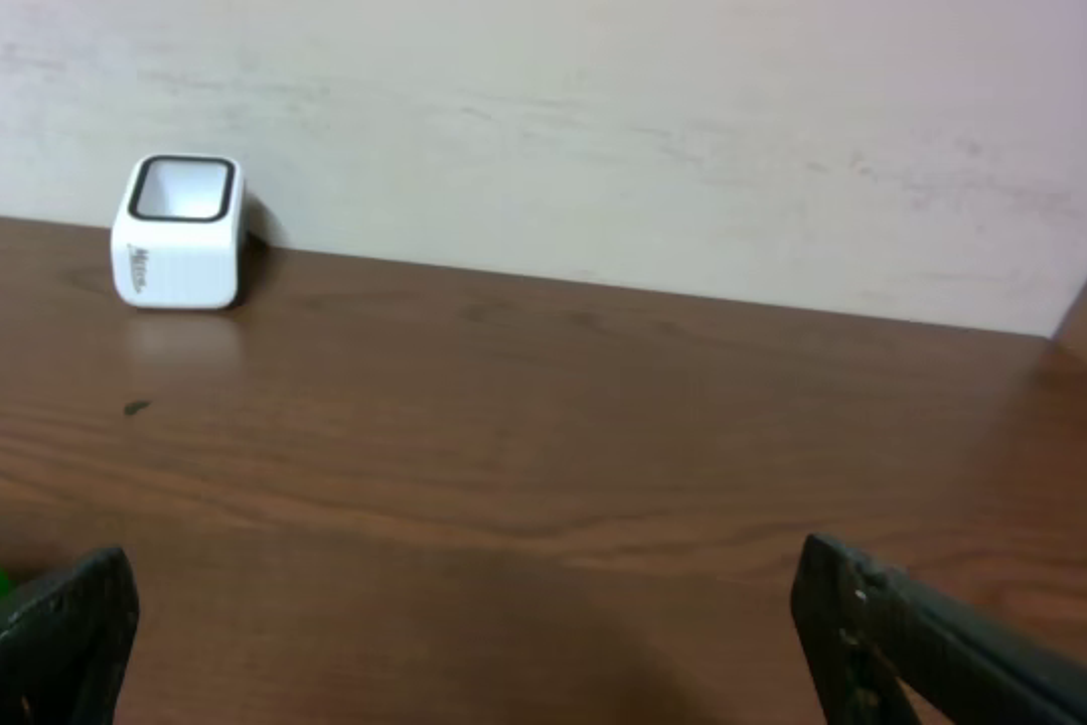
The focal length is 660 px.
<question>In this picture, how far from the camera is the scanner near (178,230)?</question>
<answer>The depth is 0.458 m.</answer>
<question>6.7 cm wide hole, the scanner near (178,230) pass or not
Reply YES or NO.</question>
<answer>NO</answer>
